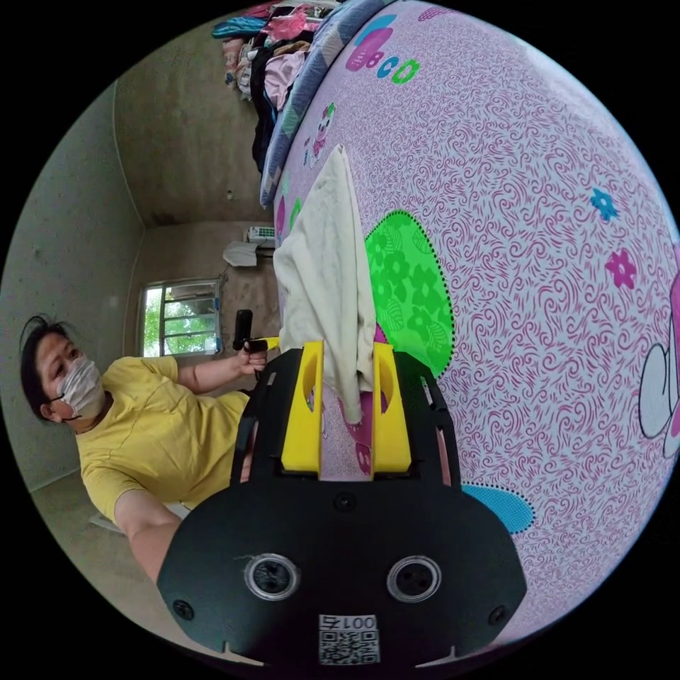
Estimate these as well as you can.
The range from the camera to the spot at pixel <312, 168> is 32.7 centimetres.
Given the spot at pixel <299, 426> and the spot at pixel <194, 304>, the farther one from the lens is the spot at pixel <194, 304>.
Between the spot at pixel <312, 168> and the spot at pixel <194, 304>, the distance is 377.0 centimetres.
Of the spot at pixel <228, 191> and the spot at pixel <190, 236>, the camera is closer to the spot at pixel <228, 191>.
The picture puts the spot at pixel <263, 432> at a depth of 6.9 centimetres.
The depth of the spot at pixel <359, 200> is 19.6 centimetres.
